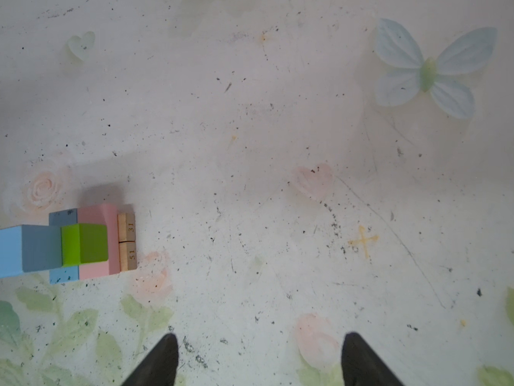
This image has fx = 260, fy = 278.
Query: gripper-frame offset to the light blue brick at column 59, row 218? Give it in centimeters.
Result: Go 17.9 cm to the left, 3.1 cm down and 14.2 cm forward.
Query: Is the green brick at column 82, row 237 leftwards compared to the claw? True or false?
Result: True
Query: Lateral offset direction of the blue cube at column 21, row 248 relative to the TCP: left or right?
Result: That's left.
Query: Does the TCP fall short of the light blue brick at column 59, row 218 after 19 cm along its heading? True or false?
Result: False
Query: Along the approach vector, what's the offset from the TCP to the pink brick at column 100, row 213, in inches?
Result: That'd be 5.5 in.
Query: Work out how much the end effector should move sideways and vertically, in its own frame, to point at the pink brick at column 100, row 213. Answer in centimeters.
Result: The alignment correction needed for the pink brick at column 100, row 213 in the gripper's own frame is 13.9 cm to the left and 2.5 cm down.
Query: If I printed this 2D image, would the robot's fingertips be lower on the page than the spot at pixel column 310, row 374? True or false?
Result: False.
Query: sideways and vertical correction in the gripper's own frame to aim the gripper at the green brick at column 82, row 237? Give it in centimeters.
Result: The in-plane displacement from the gripper axis to the green brick at column 82, row 237 amounts to 13.5 cm to the left and 2.6 cm down.
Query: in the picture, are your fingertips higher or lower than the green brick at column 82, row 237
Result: In the picture, the fingertips appear lower than the green brick at column 82, row 237.
